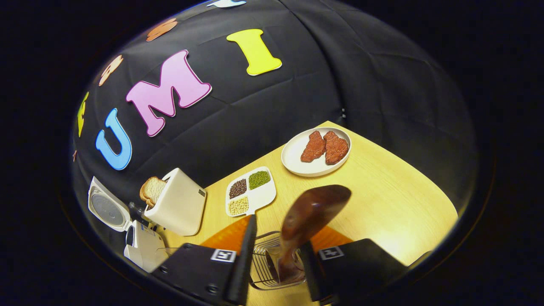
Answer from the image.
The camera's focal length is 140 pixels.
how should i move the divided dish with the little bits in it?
keep it level so nothing spills
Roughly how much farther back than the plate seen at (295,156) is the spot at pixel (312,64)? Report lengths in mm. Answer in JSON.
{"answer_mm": 101}
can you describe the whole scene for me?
a gripper is over a light wood table, with a glossy brown utensil-like thing and a wire rack or basket between its jaws. on the table there's a round plate with two reddish-brown pieces of food, a white divided dish with small dark, green and pale bits, and a white toaster with bread in it. behind it all is a dark quilted-looking backdrop with big colourful letters on it.
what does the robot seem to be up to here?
handling a brown utensil near food
